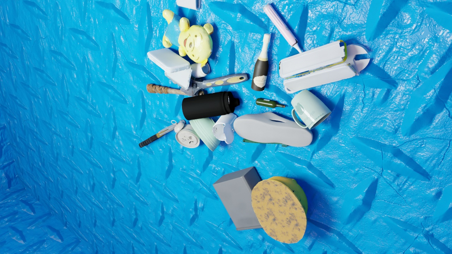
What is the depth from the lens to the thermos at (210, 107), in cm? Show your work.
Edges: (182, 110), (239, 100)
Physical size across the view ≈ 21.1 cm
Size in pixels = √((239 − 182)² + (110 − 100)²) = 58 px
Focal length ≈ 320 px
Depth = focal length × physical size ÷ size in pixels = 320 × 21.1 ÷ 58 = 116.4 cm
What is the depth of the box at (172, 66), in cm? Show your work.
Edges: (147, 52), (190, 82)
Physical size across the view ≈ 19.4 cm
Size in pixels = √((190 − 147)² + (82 − 52)²) = 52 px
Depth = focal length × physical size ÷ size in pixels = 320 × 19.4 ÷ 52 = 119.4 cm
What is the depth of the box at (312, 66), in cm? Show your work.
Edges: (279, 75), (346, 53)
Physical size across the view ≈ 20.3 cm
Size in pixels = √((346 − 279)² + (75 − 53)²) = 71 px
Depth = focal length × physical size ÷ size in pixels = 320 × 20.3 ÷ 71 = 91.5 cm
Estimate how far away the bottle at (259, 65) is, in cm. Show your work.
Edges: (267, 33), (257, 90)
Physical size across the view ≈ 18.7 cm
Size in pixels = √((267 − 257)² + (90 − 33)²) = 58 px
Depth = focal length × physical size ÷ size in pixels = 320 × 18.7 ÷ 58 = 103.2 cm
